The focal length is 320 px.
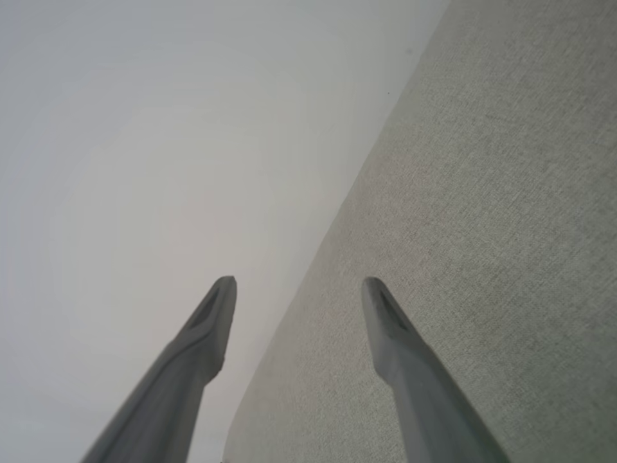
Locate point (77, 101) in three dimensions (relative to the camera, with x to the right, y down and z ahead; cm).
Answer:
(-36.5, -20.5, 47.7)

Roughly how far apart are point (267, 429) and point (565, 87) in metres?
0.456

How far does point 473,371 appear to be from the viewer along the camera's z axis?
0.165m

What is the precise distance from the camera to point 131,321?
707mm

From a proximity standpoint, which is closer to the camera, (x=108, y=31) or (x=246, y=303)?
(x=108, y=31)

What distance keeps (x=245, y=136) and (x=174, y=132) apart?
119mm

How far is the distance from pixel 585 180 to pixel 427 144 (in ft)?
0.439

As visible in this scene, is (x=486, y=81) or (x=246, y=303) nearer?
(x=486, y=81)

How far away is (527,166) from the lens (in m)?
0.171

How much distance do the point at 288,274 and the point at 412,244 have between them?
1.598 feet

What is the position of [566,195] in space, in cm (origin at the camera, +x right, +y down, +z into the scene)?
(11.9, -1.6, 14.8)

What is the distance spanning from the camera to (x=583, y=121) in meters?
0.150

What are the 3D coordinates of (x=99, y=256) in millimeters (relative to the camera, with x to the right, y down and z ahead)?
(-419, 52, 615)

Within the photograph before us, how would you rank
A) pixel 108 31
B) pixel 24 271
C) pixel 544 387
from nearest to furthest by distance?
1. pixel 544 387
2. pixel 108 31
3. pixel 24 271

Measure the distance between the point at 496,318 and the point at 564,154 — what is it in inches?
3.40

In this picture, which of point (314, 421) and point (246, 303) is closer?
point (314, 421)

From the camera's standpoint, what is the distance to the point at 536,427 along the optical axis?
13.3 centimetres

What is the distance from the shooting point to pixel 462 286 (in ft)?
0.611

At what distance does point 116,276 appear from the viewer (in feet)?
2.110

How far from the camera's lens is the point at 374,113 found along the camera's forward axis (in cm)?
55.7

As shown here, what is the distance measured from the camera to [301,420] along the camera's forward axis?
1.033 ft

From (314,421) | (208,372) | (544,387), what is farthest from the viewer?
(314,421)

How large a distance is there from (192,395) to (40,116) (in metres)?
0.613
